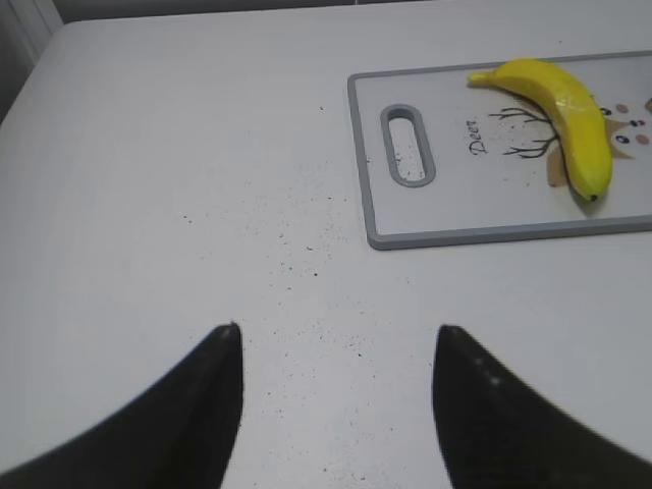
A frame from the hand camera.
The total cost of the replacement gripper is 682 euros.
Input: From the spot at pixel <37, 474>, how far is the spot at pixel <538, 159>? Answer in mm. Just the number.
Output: 454
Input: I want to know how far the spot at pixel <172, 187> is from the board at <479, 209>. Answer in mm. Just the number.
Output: 272
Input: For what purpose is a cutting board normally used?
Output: A cutting board is normally used as a surface on which food is cut or prepared.
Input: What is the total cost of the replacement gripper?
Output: 682 euros
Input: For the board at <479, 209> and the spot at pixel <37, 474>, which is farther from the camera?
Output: board at <479, 209>
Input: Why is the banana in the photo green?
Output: The banana is not green; it is yellow.
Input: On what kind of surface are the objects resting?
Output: The objects are resting on a white, tabletop-like surface marked with small dark specks.
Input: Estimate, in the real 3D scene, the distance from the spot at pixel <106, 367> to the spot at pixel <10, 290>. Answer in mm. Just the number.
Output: 114
